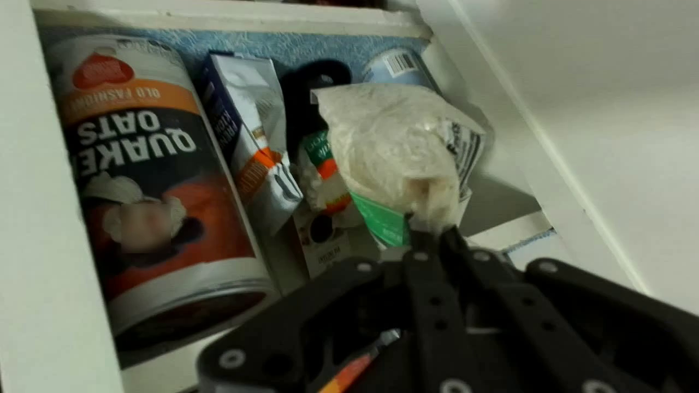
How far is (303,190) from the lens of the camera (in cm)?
46.4

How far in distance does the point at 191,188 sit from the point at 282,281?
0.32 m

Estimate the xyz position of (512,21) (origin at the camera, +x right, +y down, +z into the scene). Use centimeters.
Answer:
(16.1, -17.7, 40.0)

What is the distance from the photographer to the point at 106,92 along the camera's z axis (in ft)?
1.01

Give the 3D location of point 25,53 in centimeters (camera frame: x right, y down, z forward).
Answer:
(-20.4, -9.1, 25.2)

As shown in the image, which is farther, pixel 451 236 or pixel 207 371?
pixel 451 236

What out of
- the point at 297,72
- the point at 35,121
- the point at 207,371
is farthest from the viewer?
the point at 297,72

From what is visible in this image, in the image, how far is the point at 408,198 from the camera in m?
0.15

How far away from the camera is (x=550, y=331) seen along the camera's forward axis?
8.7 centimetres

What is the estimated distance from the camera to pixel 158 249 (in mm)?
269

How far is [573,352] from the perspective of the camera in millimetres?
78

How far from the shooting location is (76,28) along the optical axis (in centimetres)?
31.8

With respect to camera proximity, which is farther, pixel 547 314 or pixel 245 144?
pixel 245 144

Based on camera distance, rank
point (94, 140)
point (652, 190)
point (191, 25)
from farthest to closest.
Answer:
1. point (191, 25)
2. point (652, 190)
3. point (94, 140)

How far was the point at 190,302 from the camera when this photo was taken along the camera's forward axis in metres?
0.26

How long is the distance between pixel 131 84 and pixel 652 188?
425mm

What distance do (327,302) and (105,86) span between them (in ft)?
0.99

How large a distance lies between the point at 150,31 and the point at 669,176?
0.44 meters

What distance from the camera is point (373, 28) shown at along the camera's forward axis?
47.4 cm

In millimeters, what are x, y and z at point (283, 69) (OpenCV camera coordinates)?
(-79, -151, 469)

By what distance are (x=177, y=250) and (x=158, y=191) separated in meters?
0.05

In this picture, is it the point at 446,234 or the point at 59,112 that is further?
the point at 59,112

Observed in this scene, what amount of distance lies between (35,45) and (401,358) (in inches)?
12.00
